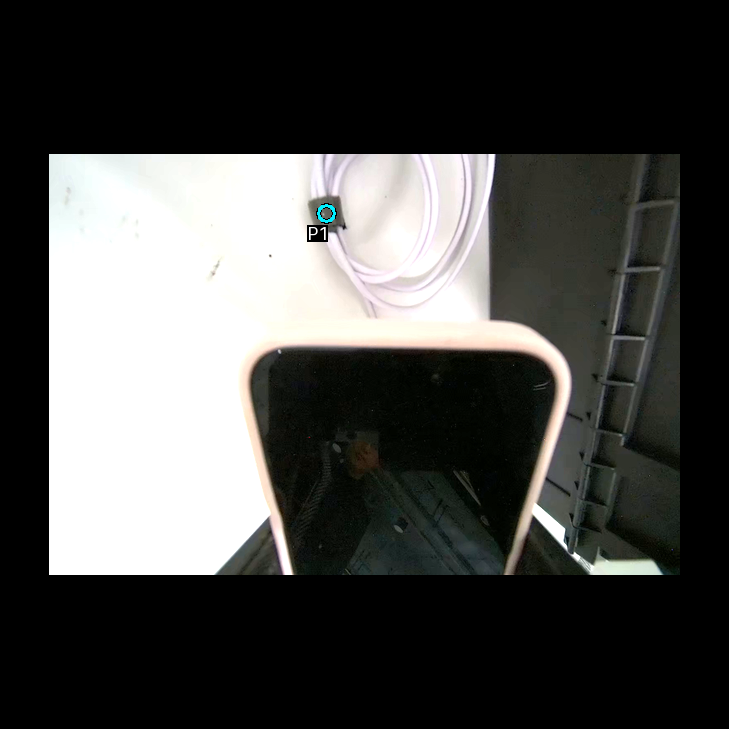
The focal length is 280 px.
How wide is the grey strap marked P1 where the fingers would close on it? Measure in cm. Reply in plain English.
A gripper closing on the grey strap marked P1 needs an opening of about 1.6 centimeters.
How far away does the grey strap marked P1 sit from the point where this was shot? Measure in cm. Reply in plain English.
The z-distance from the camera to the grey strap marked P1 is 13.9 centimeters.
